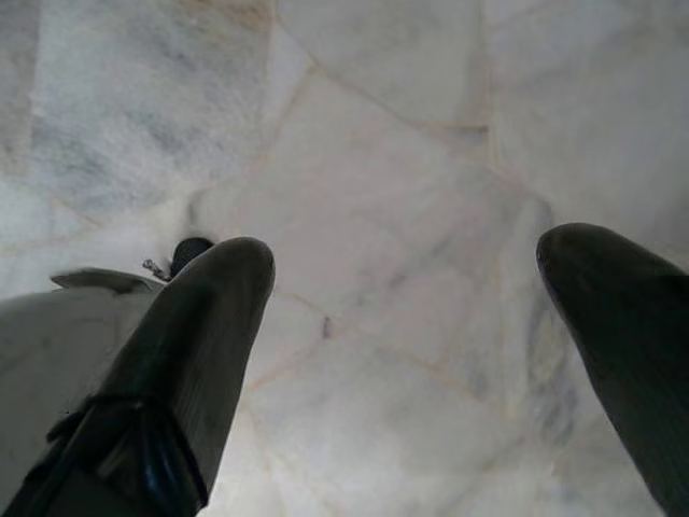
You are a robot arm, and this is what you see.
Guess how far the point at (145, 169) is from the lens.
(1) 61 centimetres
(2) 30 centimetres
1
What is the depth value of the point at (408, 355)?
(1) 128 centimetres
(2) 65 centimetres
2
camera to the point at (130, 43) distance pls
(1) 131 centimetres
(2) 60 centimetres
2
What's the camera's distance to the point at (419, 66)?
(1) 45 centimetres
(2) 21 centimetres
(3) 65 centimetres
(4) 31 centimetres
3
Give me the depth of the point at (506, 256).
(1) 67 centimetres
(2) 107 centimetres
1
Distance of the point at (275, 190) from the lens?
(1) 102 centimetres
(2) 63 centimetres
2
